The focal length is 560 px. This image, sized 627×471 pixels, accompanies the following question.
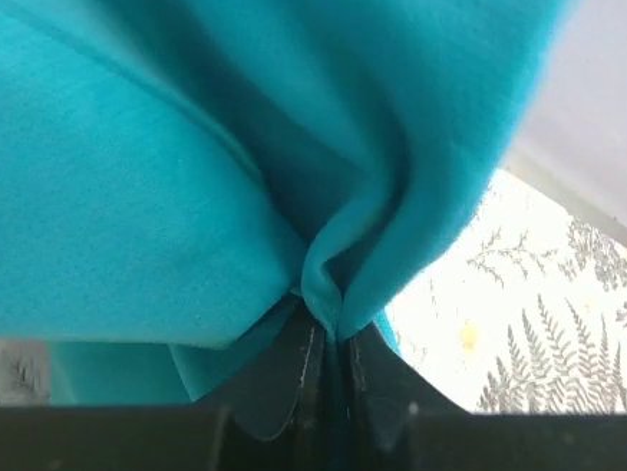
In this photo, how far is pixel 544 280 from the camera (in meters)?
0.347

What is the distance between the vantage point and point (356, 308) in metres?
0.115

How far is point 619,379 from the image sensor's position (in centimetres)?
37.5

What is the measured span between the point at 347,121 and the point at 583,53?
0.226 m

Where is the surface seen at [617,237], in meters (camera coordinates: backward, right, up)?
(-0.413, 0.230, -0.002)

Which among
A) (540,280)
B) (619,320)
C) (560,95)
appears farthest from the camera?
(619,320)

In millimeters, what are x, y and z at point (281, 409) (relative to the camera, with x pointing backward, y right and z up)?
(-78, -4, -24)

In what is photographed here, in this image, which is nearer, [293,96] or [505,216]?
[293,96]

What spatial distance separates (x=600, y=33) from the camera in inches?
10.68

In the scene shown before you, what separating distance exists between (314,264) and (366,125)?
0.101ft

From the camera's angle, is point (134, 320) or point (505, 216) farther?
point (505, 216)

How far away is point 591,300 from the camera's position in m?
0.373

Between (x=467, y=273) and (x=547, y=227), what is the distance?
0.288 feet

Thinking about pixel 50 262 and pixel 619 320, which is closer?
pixel 50 262

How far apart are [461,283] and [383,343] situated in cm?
20.6

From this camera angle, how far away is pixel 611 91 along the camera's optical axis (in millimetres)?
306

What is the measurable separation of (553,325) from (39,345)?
0.287 metres

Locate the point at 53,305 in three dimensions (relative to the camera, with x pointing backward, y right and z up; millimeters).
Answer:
(-116, -53, -14)

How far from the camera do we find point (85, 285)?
118 millimetres

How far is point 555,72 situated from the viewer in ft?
0.990

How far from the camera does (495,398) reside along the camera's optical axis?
30.2cm

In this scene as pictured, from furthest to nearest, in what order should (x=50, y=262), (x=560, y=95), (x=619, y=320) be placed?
(x=619, y=320)
(x=560, y=95)
(x=50, y=262)

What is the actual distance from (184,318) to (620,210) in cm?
39.7
